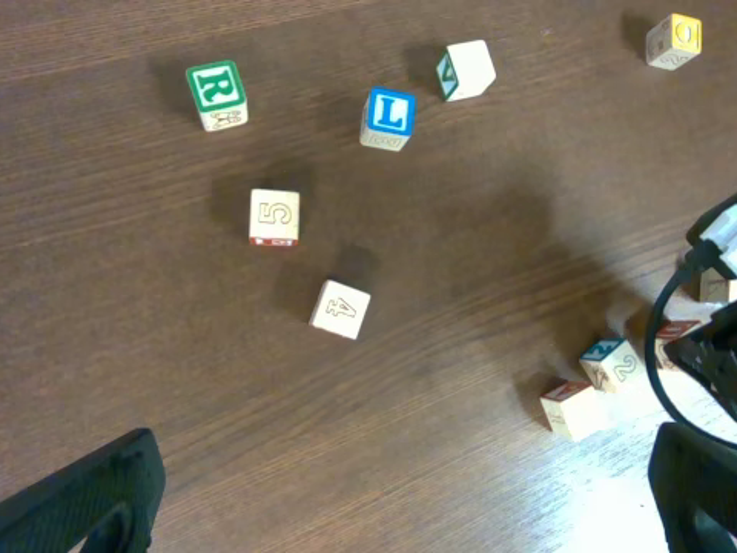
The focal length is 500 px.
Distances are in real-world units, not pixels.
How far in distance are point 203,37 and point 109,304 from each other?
19.1 cm

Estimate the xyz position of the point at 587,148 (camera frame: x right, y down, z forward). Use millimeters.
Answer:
(182, -107, 400)

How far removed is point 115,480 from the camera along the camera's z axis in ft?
0.274

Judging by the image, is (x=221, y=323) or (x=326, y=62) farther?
(x=326, y=62)

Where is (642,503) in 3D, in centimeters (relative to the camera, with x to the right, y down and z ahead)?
(21.7, 18.0, 37.5)

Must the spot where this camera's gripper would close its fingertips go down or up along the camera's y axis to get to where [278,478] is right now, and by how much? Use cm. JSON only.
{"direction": "down", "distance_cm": 9.8}

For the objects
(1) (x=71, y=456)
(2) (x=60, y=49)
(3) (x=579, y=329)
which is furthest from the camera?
(3) (x=579, y=329)

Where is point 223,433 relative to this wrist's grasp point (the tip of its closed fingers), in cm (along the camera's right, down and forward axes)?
(-9.9, 6.7, 23.3)

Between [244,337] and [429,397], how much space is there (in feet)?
0.439

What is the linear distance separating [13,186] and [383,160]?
235 mm

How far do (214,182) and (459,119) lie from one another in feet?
0.616

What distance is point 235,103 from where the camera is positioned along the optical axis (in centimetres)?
32.2

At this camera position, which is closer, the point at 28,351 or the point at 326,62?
the point at 28,351

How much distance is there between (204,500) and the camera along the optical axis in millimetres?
321

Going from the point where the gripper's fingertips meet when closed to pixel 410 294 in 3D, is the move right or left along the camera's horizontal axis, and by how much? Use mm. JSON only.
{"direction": "right", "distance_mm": 24}

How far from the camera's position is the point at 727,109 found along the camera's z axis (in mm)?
434

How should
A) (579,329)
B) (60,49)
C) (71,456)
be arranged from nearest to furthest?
(71,456) < (60,49) < (579,329)

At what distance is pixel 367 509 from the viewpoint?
0.338 meters

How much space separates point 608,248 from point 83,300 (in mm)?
382

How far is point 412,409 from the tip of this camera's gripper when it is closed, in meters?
0.264

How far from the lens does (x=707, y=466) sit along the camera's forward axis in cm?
7.4

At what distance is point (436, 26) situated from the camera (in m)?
0.387

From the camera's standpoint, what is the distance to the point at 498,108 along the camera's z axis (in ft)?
1.278

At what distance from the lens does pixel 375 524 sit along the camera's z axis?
338 millimetres

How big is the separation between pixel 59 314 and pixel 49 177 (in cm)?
8.6

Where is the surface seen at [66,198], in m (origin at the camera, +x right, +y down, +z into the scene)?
(-0.189, -0.049, 0.328)
